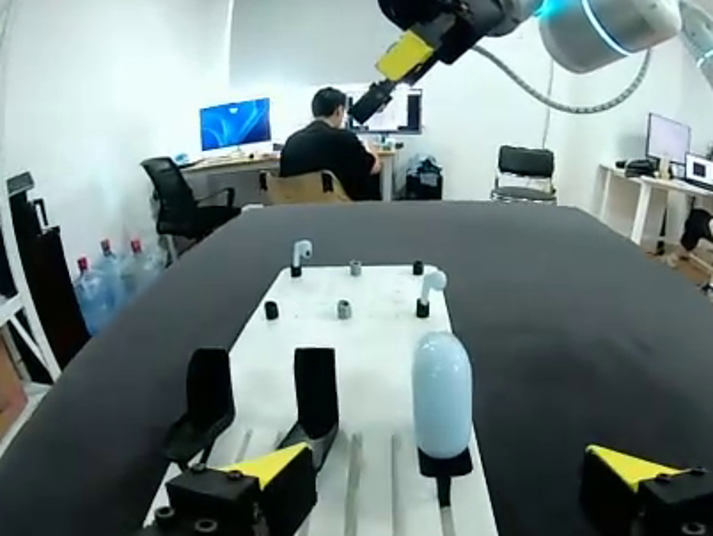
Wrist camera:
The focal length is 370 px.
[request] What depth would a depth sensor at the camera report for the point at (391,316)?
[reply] 286 millimetres
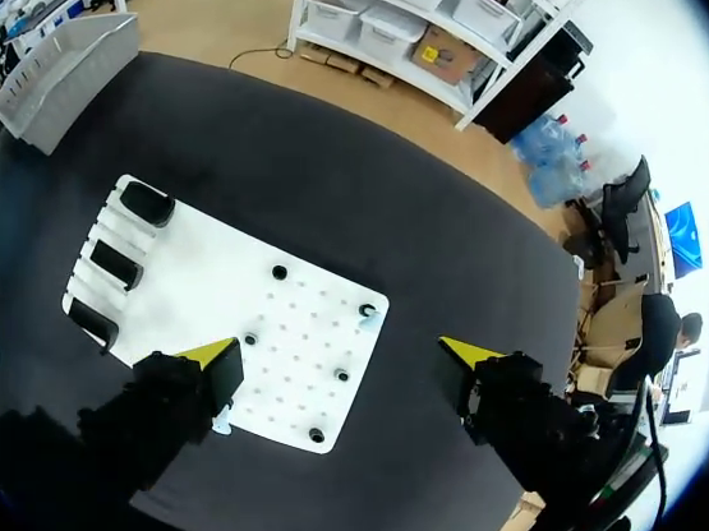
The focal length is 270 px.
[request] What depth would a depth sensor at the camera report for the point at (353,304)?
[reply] 232 millimetres
